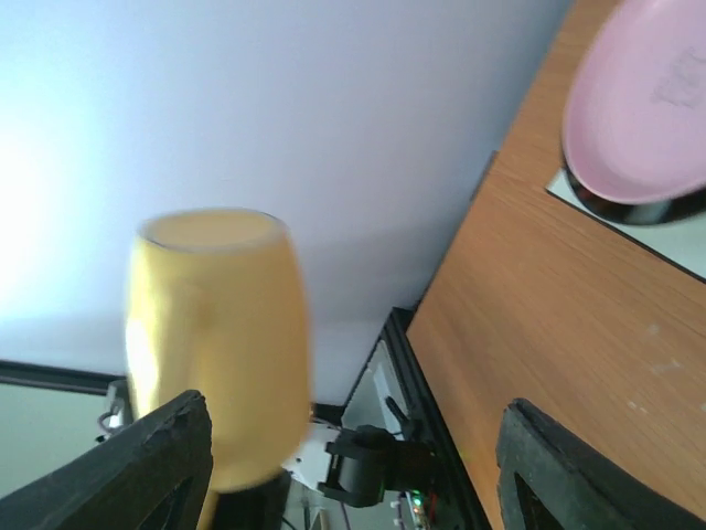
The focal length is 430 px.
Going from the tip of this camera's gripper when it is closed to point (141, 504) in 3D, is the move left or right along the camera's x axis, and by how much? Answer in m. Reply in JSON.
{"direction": "left", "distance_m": 0.035}

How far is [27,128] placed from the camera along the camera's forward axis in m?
0.57

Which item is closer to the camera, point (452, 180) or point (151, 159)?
point (151, 159)

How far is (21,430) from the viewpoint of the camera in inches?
32.47

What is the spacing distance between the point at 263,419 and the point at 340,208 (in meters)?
0.55

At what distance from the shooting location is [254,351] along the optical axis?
0.17 metres

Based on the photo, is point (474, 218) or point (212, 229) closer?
point (212, 229)

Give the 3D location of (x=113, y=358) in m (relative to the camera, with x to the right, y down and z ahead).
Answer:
(-0.441, 0.175, 0.788)

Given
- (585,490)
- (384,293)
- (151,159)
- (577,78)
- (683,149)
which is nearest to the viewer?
(585,490)

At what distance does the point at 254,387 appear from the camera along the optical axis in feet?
0.56

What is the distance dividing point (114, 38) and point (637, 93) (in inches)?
23.14

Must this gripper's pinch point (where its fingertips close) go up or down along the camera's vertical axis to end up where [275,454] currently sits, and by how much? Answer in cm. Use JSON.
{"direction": "down", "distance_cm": 4.9}

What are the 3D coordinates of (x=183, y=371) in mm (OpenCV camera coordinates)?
(-62, 40, 158)

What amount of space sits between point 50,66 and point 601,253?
2.231ft

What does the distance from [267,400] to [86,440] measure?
90.0 centimetres

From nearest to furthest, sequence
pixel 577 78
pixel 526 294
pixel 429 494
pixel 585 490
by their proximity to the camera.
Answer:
1. pixel 585 490
2. pixel 577 78
3. pixel 526 294
4. pixel 429 494

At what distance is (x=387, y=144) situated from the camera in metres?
0.66

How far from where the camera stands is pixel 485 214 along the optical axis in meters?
0.61

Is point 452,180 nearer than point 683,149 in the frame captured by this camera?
No

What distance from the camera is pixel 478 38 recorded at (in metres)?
0.60

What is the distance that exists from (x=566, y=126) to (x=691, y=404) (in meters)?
0.26

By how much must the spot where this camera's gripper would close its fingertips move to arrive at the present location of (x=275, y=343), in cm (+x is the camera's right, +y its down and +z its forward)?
(-3.3, 0.0, 7.9)

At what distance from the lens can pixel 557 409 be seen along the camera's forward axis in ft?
1.36

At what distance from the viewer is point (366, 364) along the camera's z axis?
875 millimetres

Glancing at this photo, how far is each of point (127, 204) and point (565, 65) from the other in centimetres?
63.1

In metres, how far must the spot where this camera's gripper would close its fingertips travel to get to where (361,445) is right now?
0.46

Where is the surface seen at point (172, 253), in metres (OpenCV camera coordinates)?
(-0.067, -0.004, 0.161)
